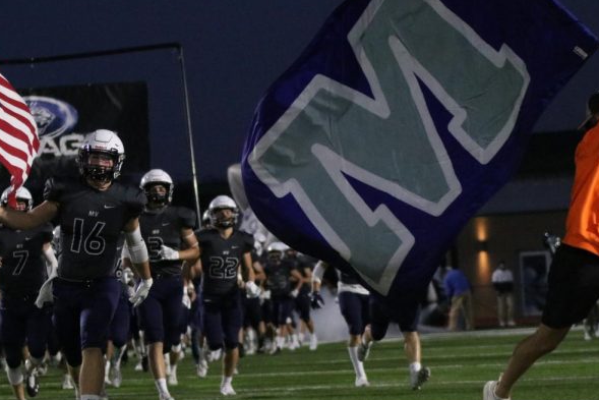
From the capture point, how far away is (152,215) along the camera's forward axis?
17.5 metres

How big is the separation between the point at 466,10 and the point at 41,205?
359 cm

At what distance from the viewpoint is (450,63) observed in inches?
357

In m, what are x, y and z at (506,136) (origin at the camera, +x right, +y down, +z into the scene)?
(1.11, -0.34, 8.86)

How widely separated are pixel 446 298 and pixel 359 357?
89.5 feet

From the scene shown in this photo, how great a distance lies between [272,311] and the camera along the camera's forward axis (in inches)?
1329

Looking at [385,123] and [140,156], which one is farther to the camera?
[140,156]

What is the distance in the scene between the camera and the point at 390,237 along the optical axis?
8916mm

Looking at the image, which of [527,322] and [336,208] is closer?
[336,208]

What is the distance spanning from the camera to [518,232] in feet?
179

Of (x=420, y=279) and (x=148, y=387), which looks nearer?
(x=420, y=279)

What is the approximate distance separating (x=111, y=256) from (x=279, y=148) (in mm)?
2596

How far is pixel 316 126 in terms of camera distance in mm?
9299

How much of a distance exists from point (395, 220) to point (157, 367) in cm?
675

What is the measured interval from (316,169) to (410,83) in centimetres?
71

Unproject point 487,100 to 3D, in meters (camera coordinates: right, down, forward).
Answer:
(1.02, -0.54, 8.93)

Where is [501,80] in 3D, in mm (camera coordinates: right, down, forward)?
(1094, -644, 8929)

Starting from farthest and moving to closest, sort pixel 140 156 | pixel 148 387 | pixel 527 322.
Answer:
pixel 527 322 > pixel 140 156 > pixel 148 387

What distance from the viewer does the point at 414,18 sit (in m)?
9.20

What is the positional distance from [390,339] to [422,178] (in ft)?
95.0

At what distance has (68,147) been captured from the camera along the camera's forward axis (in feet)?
100

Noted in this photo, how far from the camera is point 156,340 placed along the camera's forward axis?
15891 millimetres

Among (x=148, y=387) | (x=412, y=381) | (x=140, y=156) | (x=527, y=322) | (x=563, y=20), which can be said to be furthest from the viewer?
(x=527, y=322)
